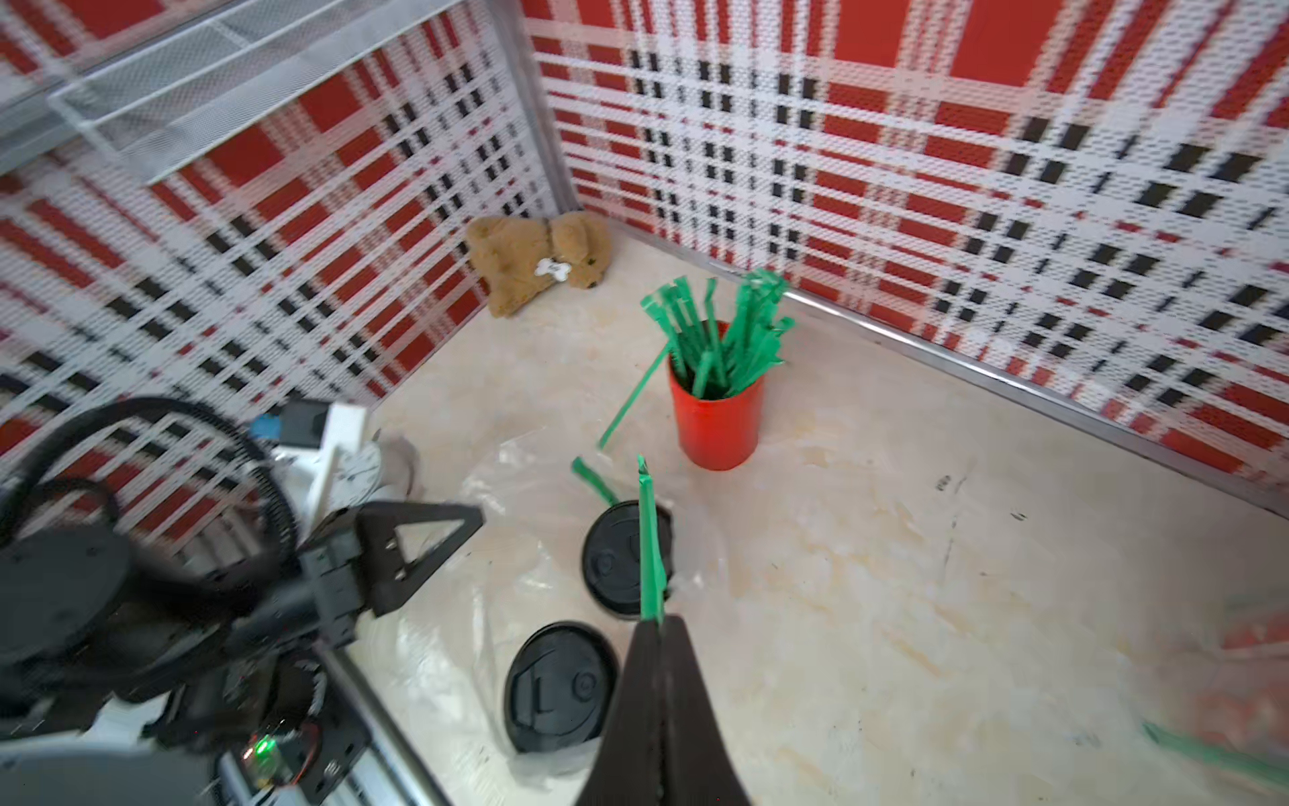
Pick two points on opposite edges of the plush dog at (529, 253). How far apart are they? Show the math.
Physical size ≈ 21.3 cm
Edges: (478, 272), (607, 227)
Apparent size = √((607 − 478)² + (272 − 227)²) = 137 px
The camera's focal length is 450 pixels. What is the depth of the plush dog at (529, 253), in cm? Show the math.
Distance from the camera = focal length × physical size / apparent size = 450 × 21.3 / 137 = 70.0 cm
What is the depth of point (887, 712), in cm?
43.0
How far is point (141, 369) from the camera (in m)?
0.520
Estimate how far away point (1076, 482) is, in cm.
51.4
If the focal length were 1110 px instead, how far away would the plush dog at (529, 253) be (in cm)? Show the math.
Distance from the camera = focal length × physical size / apparent size = 1110 × 21.3 / 137 = 172.6 cm
